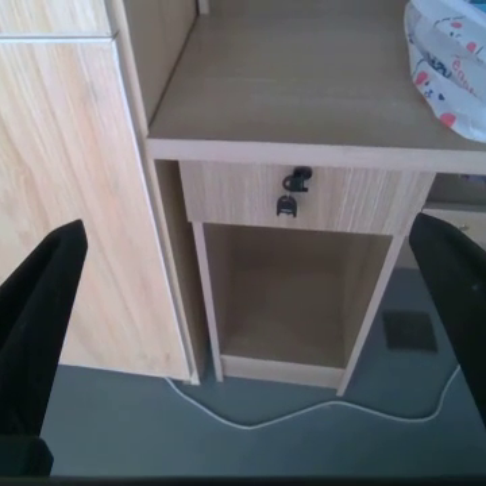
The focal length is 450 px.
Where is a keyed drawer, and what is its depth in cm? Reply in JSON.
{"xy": [357, 200], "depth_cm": 52.8}
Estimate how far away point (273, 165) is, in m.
0.501
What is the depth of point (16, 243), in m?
0.660
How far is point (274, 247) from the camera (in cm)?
106.6
